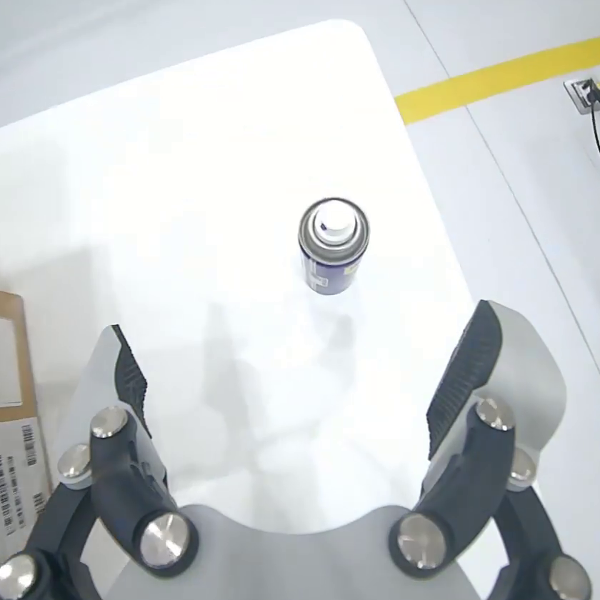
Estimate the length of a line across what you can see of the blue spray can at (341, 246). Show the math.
True size ≈ 4.2 cm
Endpoints: (298, 246), (367, 246)
Apparent size = 367 - 298 = 69 px
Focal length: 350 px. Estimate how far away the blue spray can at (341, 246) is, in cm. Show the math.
Depth = focal length * true size / apparent size = 350 * 4.2 / 69 = 21.3 cm
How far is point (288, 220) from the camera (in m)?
0.309
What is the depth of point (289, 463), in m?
0.273
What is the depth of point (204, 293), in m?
0.300
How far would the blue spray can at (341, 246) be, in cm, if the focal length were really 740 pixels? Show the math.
Depth = focal length * true size / apparent size = 740 * 4.2 / 69 = 45.0 cm
